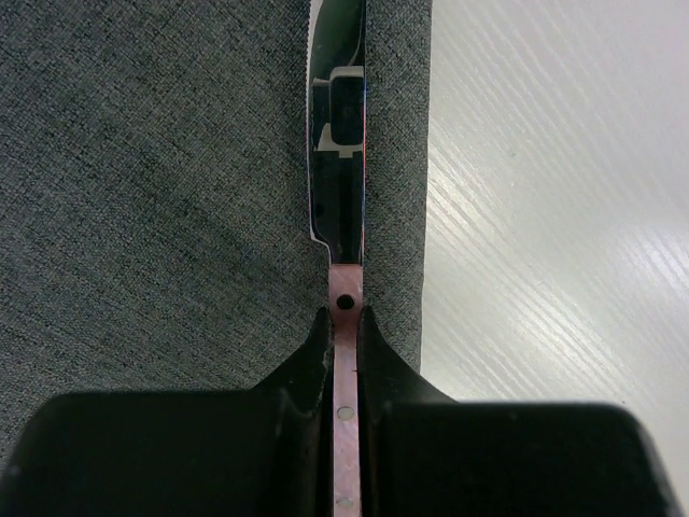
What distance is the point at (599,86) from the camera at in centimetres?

16.0 cm, roughly.

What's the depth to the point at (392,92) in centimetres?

Approximately 14.0 cm.

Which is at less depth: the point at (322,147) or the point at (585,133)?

The point at (322,147) is closer.

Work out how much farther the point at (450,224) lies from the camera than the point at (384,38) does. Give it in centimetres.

It's 2.9 cm farther away.

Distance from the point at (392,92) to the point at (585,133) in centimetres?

Roughly 8.3 cm in a straight line.

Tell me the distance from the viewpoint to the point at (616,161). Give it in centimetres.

It's roughly 17.3 cm from the lens.

